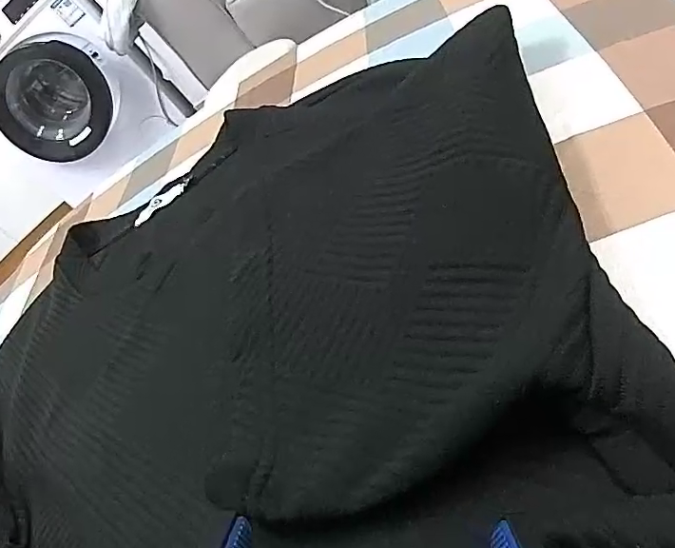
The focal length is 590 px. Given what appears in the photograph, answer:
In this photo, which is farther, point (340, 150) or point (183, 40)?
point (183, 40)

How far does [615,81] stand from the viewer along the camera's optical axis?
279mm

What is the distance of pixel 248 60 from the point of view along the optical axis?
1702 millimetres

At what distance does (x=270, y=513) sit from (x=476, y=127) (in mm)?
192

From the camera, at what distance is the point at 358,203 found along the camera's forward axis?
0.949 ft

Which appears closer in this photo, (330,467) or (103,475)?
(330,467)

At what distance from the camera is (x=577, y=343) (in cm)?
16.3

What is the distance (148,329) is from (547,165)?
0.784ft

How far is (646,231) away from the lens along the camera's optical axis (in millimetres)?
210

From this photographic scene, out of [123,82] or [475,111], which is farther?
[123,82]

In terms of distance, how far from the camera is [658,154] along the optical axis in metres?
0.231

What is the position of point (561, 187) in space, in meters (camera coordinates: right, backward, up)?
(0.089, -0.223, 0.037)

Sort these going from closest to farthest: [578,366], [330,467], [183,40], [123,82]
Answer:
[578,366], [330,467], [183,40], [123,82]

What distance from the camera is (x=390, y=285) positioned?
23.8 centimetres

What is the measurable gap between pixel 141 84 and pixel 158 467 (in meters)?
2.063

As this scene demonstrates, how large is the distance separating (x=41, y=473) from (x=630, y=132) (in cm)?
37.9

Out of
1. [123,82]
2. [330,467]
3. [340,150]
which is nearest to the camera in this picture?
[330,467]

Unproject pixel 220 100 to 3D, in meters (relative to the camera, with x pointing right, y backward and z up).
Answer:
(-0.124, -0.598, 0.188)

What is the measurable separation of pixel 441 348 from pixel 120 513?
172mm

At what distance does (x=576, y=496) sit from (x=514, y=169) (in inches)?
5.49

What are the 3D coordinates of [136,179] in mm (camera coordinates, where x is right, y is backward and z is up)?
(-212, -594, 106)

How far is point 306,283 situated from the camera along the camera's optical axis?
0.273 metres

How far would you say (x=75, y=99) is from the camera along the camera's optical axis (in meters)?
2.056
